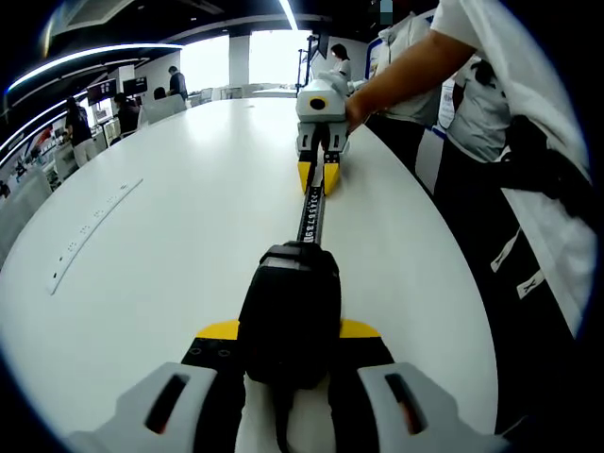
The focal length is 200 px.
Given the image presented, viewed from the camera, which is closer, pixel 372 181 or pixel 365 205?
pixel 365 205

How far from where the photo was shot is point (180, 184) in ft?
0.957

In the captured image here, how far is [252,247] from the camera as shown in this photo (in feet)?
0.666

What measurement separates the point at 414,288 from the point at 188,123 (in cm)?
96.7

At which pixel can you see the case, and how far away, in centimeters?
(289, 311), 7.8 centimeters

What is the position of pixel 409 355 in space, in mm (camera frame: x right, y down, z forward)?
(95, 106, 124)

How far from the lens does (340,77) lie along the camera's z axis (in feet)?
0.758

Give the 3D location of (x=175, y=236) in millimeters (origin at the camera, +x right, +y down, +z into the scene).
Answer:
(-144, 8, 206)

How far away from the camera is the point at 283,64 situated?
365.7 centimetres

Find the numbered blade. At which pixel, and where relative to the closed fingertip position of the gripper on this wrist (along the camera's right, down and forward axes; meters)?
[310,216], offset (0.014, -0.074, 0.120)

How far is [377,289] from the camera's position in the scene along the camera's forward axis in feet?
0.572

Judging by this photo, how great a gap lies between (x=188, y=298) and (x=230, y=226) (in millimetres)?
99

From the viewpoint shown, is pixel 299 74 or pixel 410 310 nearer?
pixel 410 310

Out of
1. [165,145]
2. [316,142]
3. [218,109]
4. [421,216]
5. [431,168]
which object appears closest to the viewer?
[421,216]

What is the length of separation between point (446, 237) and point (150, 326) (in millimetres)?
378

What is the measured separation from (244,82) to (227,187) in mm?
5421

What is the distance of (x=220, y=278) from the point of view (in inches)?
6.76

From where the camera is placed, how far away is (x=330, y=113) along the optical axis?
262mm

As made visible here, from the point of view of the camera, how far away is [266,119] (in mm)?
681
